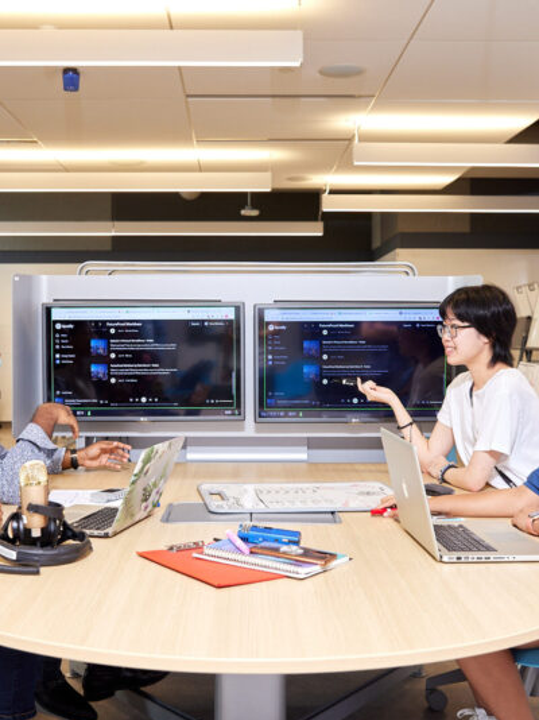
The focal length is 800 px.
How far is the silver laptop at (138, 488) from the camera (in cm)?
174.6
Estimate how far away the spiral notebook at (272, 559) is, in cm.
148.9
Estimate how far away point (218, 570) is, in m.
1.452
